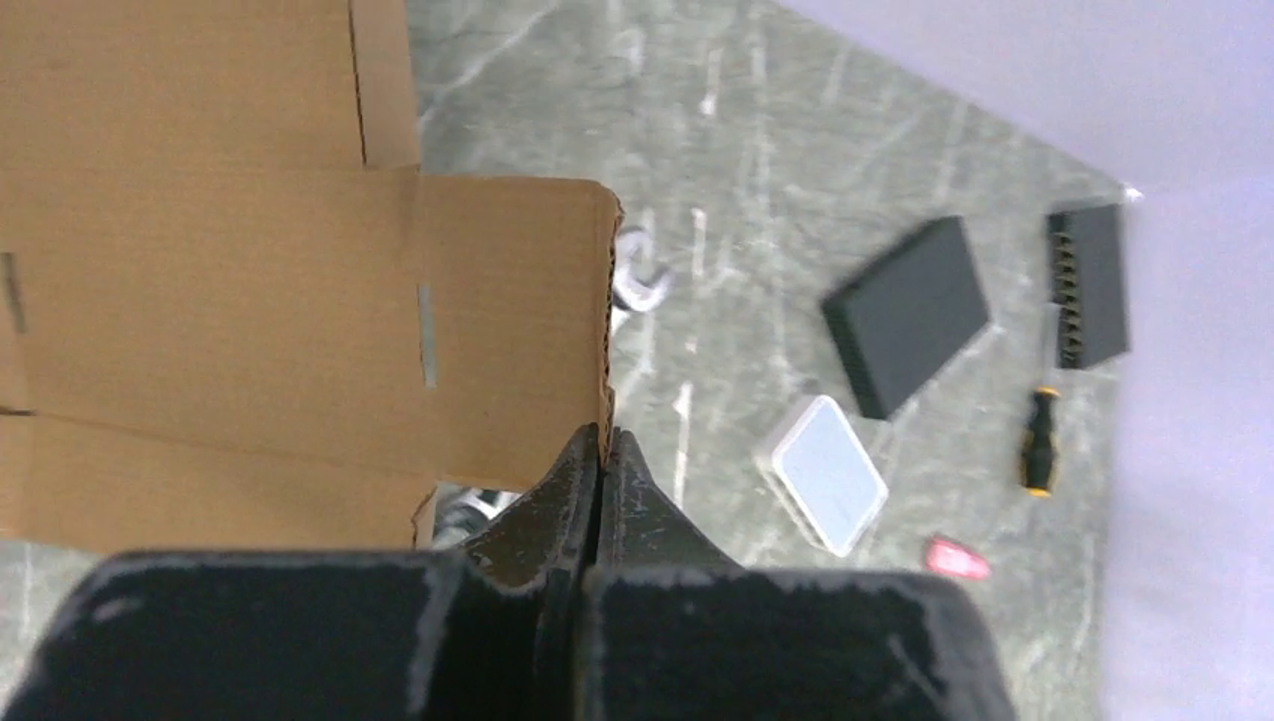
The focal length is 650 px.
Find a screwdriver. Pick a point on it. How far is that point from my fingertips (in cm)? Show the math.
Where the fingertips would meet: at (608, 440), depth ≈ 14.9 cm
Screwdriver: at (1041, 434), depth ≈ 61.3 cm
Ahead = object depth - fingertip depth = 61.3 - 14.9 = 46.4 cm
Right of the fingertips ≈ 39.4 cm
Down from the fingertips ≈ 5.0 cm
Straight-line distance = √(ahead² + right² + down²) = √(46.4² + 39.4² + 5.0²) = 61.1 cm
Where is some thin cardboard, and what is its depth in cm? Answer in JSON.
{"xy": [259, 398], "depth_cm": 19.7}
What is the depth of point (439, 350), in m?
0.179
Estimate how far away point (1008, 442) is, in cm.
61.6
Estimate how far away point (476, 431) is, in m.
0.181
